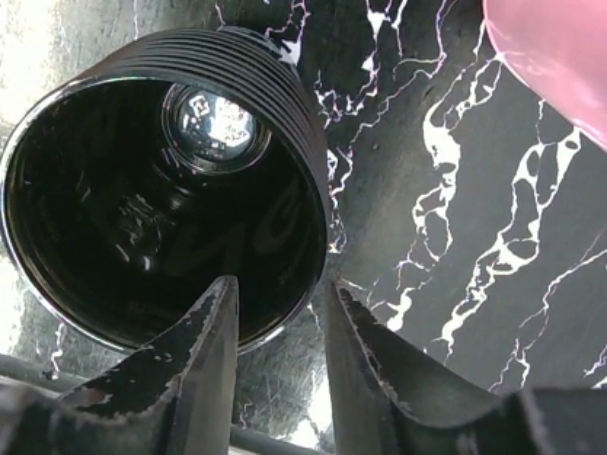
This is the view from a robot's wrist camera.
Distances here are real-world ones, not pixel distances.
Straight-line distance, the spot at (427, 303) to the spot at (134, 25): two hundred nineteen millimetres.
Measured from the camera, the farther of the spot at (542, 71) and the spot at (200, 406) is the spot at (542, 71).
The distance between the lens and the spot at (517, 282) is three hundred twenty-seven millimetres.
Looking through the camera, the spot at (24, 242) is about one hundred sixty-one millimetres away.
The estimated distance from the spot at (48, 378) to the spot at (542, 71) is three hundred forty-five millimetres.
